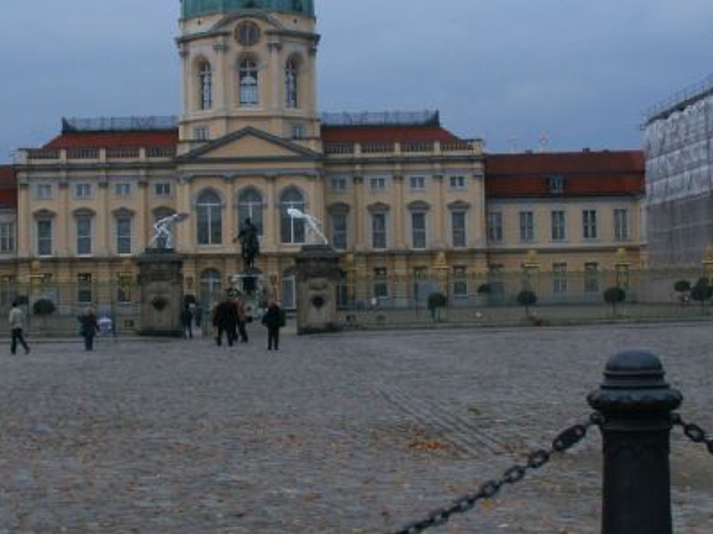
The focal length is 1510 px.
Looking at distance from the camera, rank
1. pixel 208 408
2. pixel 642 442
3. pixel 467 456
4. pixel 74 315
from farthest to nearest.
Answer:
1. pixel 74 315
2. pixel 208 408
3. pixel 467 456
4. pixel 642 442

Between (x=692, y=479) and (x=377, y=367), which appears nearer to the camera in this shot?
(x=692, y=479)

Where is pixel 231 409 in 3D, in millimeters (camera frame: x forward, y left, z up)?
(18999, 1571, -1783)

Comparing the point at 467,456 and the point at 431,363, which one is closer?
the point at 467,456

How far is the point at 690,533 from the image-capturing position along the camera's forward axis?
31.6ft

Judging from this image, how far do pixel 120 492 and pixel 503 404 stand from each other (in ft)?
28.1

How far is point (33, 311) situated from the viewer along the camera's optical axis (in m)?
55.0

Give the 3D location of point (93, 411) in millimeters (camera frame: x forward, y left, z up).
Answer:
(18852, 3282, -1808)

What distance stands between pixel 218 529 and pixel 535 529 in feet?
6.58

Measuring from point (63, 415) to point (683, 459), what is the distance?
812 cm

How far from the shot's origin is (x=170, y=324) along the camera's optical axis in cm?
4545

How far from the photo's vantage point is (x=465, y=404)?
19.3 meters

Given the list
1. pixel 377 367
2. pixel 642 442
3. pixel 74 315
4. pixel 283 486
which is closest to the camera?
pixel 642 442

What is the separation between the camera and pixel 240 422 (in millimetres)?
17180

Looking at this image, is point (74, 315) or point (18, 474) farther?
point (74, 315)

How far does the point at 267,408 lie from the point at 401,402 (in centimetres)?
180

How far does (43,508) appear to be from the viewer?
1062 cm

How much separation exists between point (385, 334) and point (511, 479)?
3919 centimetres

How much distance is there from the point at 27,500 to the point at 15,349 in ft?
90.4

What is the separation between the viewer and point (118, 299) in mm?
67711

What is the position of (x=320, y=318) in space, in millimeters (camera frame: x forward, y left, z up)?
(46984, 1124, -1590)

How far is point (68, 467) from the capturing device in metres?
13.0

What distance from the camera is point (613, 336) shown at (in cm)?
4067
